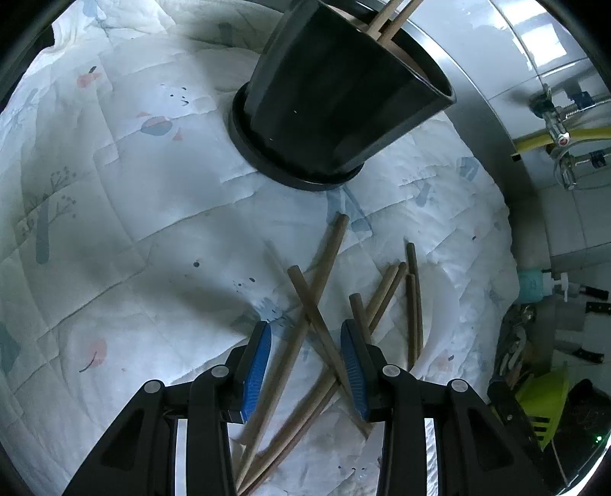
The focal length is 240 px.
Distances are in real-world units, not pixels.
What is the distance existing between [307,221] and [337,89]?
9.0 centimetres

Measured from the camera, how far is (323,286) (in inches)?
5.98

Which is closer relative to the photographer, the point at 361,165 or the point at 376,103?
the point at 376,103

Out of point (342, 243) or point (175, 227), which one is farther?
point (342, 243)

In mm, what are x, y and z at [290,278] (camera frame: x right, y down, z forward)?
(-10, 8, 142)

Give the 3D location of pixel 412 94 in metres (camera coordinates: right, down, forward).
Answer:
(0.044, -0.072, 0.072)

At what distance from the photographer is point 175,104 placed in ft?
0.40

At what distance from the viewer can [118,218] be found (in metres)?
0.10

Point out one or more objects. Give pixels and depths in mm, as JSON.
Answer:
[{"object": "black utensil holder", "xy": [336, 111], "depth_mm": 92}, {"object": "white quilted cloth", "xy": [133, 213], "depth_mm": 105}]

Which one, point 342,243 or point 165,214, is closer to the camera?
point 165,214

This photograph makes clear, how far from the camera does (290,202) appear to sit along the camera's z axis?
0.15 metres

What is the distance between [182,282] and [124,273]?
0.115 ft

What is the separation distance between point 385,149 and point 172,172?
0.20 m

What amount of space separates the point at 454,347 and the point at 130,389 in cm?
29.8

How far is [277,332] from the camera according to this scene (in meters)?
0.14

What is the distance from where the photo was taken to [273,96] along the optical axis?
0.325 feet

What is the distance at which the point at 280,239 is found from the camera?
145 mm

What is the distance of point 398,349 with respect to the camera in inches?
6.98
